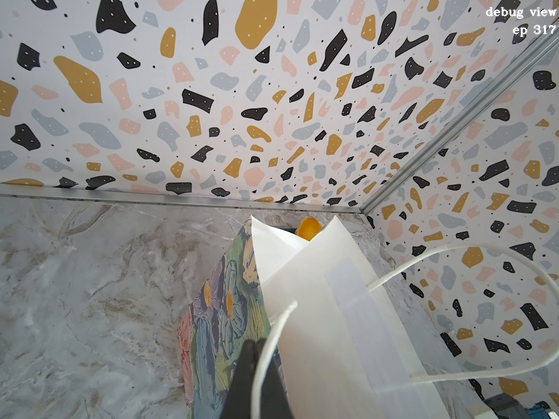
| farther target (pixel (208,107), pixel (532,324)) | Pixel (532,324) |
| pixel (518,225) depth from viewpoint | 0.627 m |
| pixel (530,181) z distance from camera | 0.618 m |
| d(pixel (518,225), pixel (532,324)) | 0.215 m |
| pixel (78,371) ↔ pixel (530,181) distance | 0.936 m |
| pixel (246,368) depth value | 0.074 m |
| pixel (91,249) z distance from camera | 0.345 m |
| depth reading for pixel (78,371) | 0.257 m |
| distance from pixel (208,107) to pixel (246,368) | 0.410 m |
